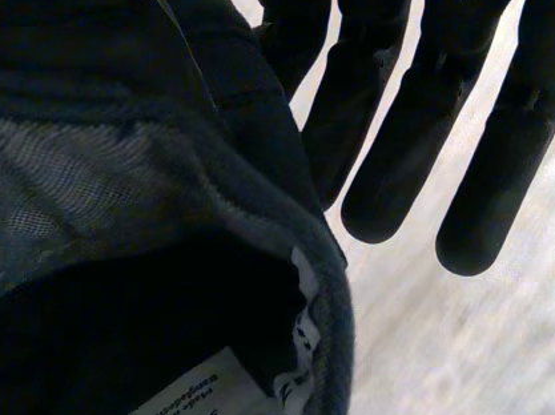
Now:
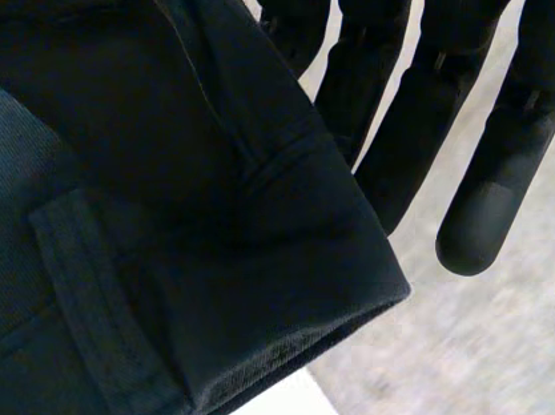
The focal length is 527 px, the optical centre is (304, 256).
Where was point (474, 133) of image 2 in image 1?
[402, 345]
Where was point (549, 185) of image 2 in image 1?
[486, 395]
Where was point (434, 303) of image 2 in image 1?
out of view
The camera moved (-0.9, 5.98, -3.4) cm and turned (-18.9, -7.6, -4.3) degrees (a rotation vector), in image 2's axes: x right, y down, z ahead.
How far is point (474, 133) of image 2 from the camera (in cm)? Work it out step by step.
Same point in image 1: (402, 345)
Lens distortion: small
Corrected for the turn = (402, 345) rotated by (18.9, 7.6, 4.3) degrees = (476, 180)
Disparity in y = 180 - 133 = 47 px
Pixels from centre = 180 - 256 = -76 px
Depth = (focal length * move down - pixels from centre * move ahead) / disparity = (527 * 5.98 - (-76) * (-3.4)) / 47 = (3151.46 - 258.4) / 47 = 2893.06 / 47 = 61.6 cm
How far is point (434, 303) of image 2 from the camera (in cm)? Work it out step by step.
Same point in image 1: out of view, so can't triangulate
Depth by eye ≈ 63.0 cm
